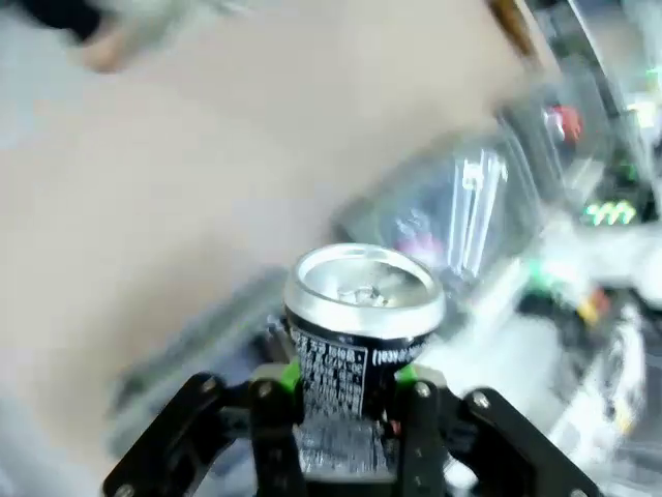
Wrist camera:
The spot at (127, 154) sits 384 millimeters from the camera.
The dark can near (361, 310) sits 100 millimeters from the camera.
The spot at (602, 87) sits 1370 millimeters from the camera.
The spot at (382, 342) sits 98 millimeters from the camera.
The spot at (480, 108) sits 598 millimeters from the camera.
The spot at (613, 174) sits 1647 millimeters from the camera.
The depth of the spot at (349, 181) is 500 millimeters.
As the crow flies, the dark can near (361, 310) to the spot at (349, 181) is 417 millimeters.
